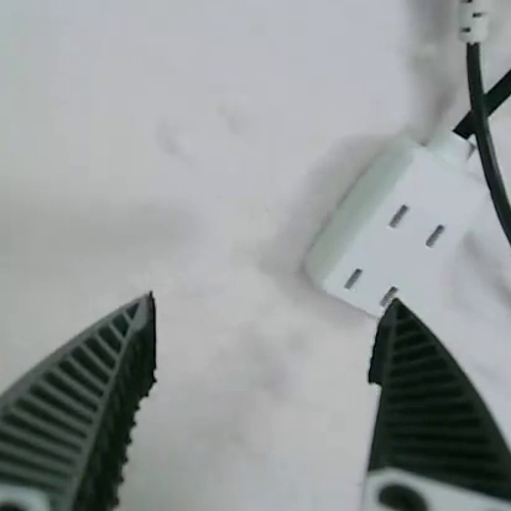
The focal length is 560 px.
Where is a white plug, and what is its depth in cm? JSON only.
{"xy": [384, 245], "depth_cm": 17.5}
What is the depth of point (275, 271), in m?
0.181
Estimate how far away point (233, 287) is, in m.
0.184
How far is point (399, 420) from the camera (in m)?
0.090
